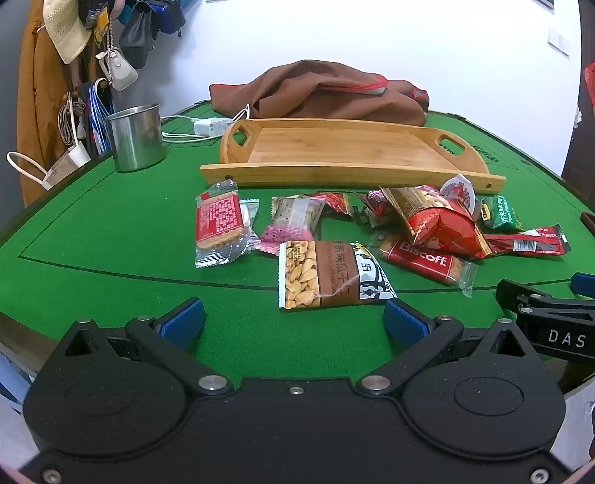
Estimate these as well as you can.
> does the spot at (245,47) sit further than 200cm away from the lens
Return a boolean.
False
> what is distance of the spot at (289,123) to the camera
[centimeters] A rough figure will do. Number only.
48
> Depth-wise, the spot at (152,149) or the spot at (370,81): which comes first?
spot at (152,149)
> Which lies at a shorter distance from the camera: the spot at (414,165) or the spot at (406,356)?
spot at (406,356)
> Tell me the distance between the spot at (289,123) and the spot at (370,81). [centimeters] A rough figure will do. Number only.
21
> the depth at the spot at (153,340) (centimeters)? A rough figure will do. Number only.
8
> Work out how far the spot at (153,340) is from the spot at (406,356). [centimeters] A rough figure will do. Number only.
8
